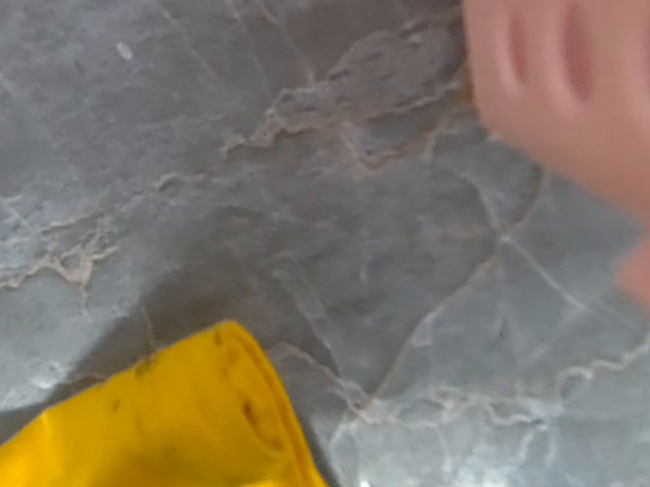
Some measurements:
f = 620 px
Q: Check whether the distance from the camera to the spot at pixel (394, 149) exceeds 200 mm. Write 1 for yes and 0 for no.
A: 0
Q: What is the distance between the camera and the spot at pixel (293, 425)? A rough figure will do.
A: roughly 108 mm
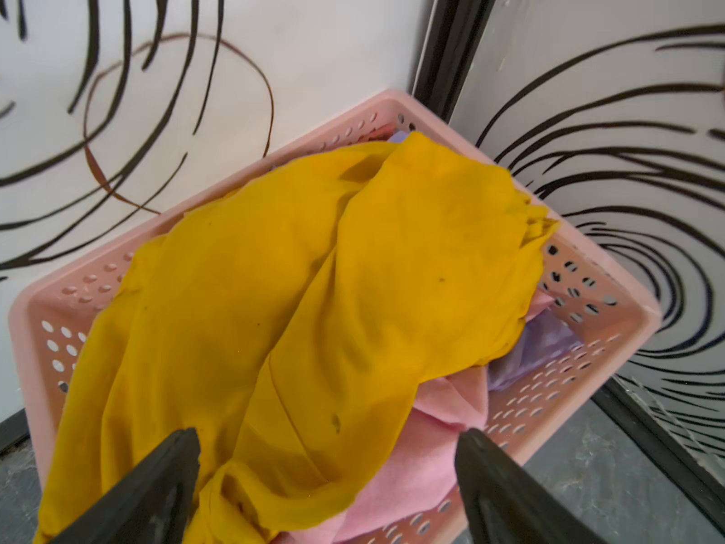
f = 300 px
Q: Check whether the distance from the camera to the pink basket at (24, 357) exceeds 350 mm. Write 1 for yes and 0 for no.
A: 0
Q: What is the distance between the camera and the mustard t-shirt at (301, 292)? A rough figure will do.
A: roughly 149 mm
